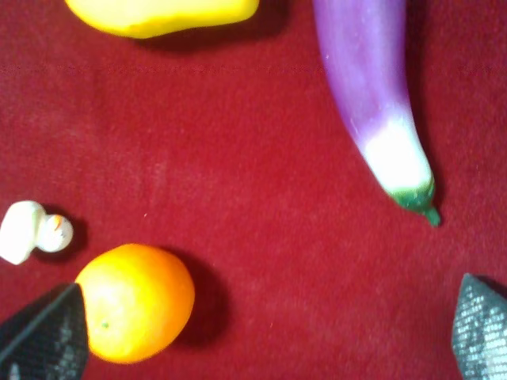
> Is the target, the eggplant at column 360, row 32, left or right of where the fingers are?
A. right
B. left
A
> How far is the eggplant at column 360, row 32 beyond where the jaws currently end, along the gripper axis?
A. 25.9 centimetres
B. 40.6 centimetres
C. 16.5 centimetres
C
